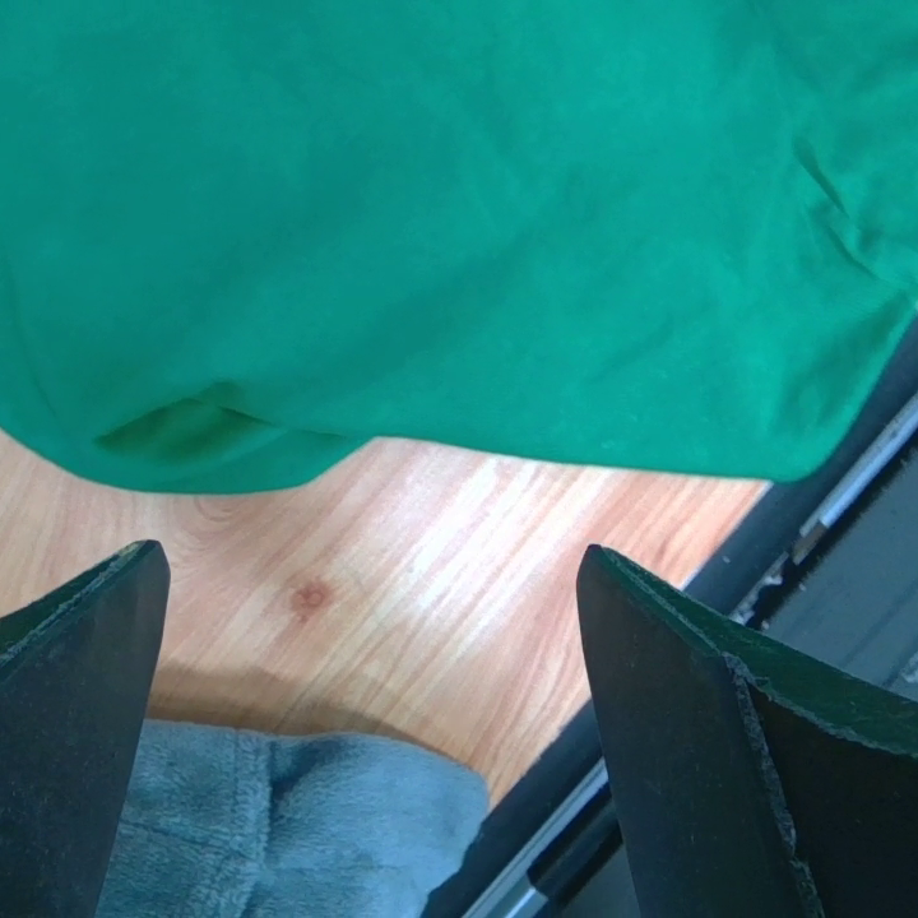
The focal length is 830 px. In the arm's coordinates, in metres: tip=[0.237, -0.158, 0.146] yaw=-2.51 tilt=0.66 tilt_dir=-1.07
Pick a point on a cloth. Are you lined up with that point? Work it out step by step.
Cloth: pixel (537, 231)
Spot straight below the gripper: (337, 440)
Gap right in the image ~ 0.065 m
Gap up in the image ~ 0.067 m
Image right, in the arm's axes = (cos(yaw), sin(yaw)) = (cos(-2.51), sin(-2.51)) = (-0.807, -0.590)
Image up, in the arm's axes = (-sin(yaw), cos(yaw)) = (0.590, -0.807)
Move = gap right * image right + gap up * image up = 0.065 * (-0.807, -0.590) + 0.067 * (0.590, -0.807) = (-0.013, -0.092) m
Goal = tip + move = (0.237, -0.158) + (-0.013, -0.092) = (0.224, -0.250) m
Distance to move = sqrt((-0.013)**2 + (-0.092)**2) = 0.093 m
Lined up (within 0.02 m)? 0.093 >= 0.02, so no
